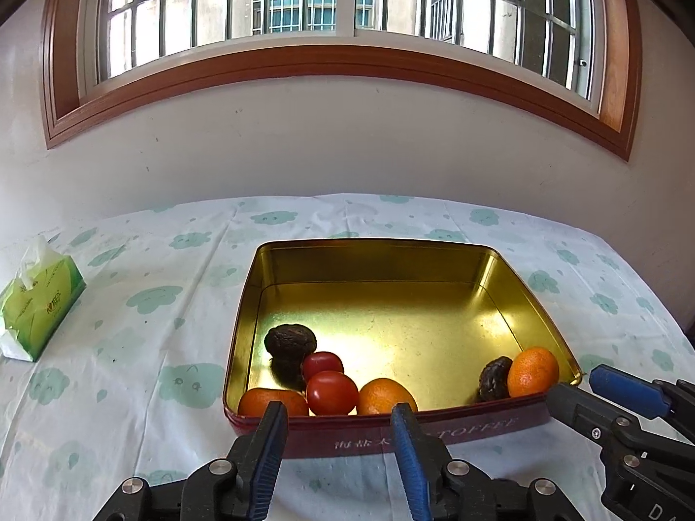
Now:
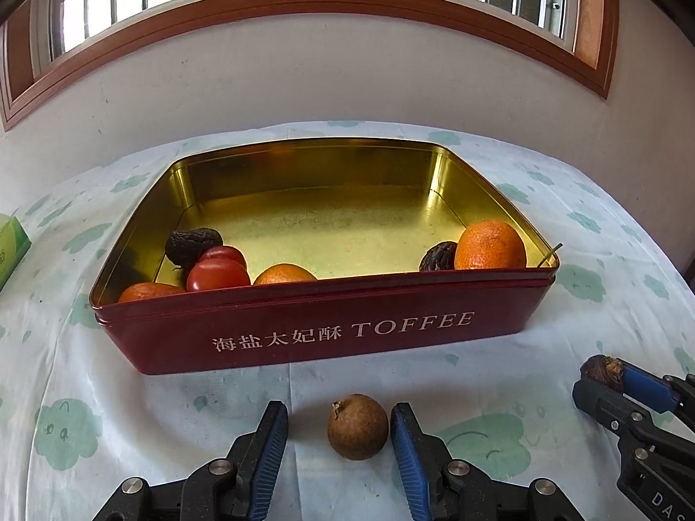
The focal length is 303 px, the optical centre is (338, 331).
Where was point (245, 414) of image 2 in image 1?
[353, 494]
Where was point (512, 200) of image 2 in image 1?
[545, 290]
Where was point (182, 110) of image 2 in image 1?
[234, 161]
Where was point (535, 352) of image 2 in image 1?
[555, 440]
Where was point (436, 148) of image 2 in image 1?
[487, 250]
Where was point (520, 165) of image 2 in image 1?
[550, 244]
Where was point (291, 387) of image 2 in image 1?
[388, 476]
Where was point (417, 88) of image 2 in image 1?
[458, 159]
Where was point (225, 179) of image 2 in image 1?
[304, 267]
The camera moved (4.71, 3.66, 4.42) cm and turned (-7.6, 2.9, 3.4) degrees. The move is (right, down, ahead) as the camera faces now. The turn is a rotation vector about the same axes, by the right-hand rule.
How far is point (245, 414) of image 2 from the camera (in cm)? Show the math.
In image 1: (353, 494)
Lens distortion: too large to triangulate
Depth ≈ 12.8 cm
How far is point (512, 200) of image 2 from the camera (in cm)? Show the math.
In image 1: (545, 290)
Lens distortion: too large to triangulate
Depth ≈ 27.4 cm
